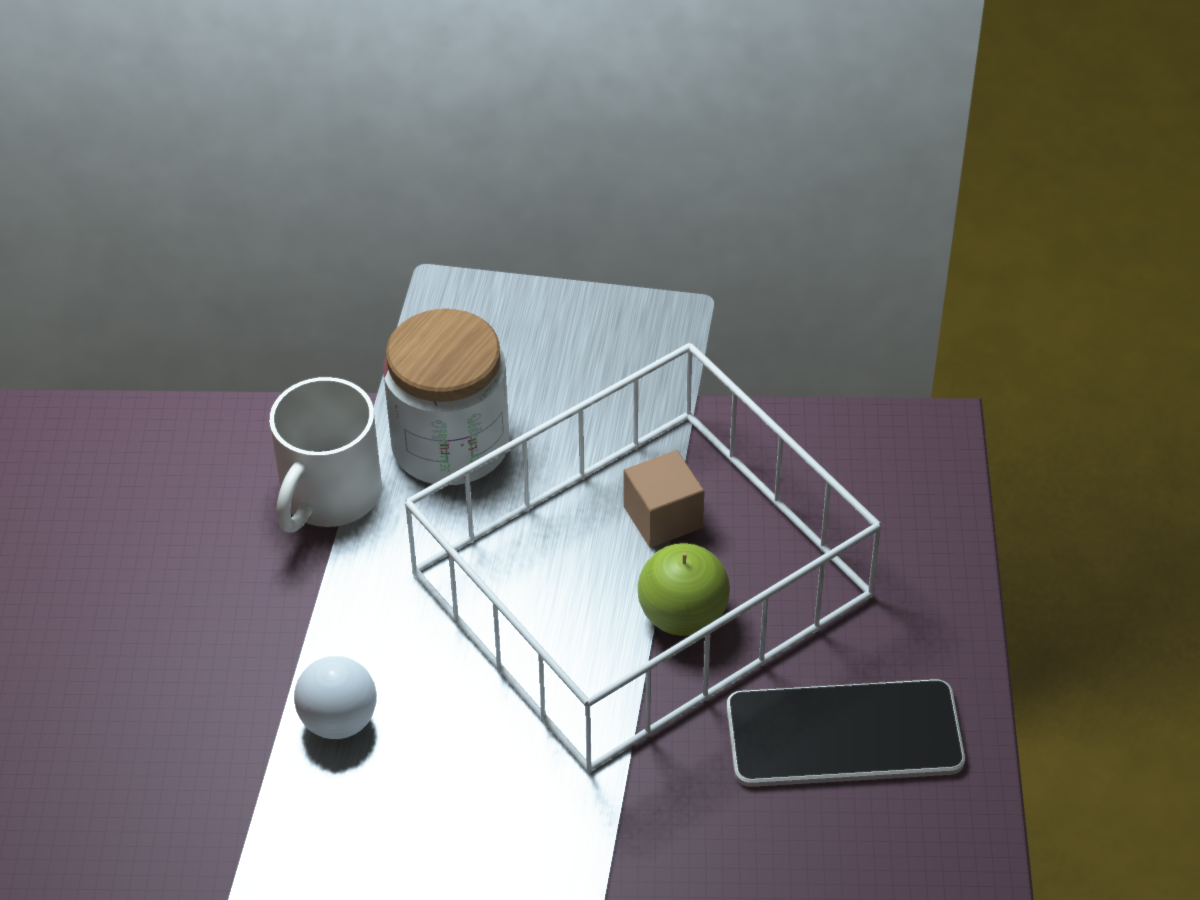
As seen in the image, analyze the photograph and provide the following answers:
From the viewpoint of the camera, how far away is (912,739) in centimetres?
174.2

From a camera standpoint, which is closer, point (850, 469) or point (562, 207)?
point (850, 469)

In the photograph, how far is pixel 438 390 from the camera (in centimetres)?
182.0

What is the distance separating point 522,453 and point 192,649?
27.2 cm

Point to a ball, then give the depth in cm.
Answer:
[335,697], 171.3 cm

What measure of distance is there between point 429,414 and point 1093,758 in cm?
128.4

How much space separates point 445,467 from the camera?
1878 millimetres

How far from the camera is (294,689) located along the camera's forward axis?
5.701 feet

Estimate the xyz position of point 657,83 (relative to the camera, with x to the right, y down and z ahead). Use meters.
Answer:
(0.048, -0.303, 2.117)

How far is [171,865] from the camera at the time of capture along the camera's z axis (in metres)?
1.69

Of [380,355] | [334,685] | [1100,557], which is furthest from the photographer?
[1100,557]

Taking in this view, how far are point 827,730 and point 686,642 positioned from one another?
12.5 centimetres

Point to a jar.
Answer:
(445, 394)

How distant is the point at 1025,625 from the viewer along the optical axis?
2.98 metres

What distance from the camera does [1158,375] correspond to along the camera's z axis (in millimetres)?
3240

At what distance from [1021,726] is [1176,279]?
75.9 centimetres

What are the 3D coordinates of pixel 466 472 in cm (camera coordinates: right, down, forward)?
(-9.4, 1.6, 180.3)

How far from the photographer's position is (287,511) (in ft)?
5.96

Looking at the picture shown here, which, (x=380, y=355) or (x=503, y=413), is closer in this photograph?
(x=503, y=413)
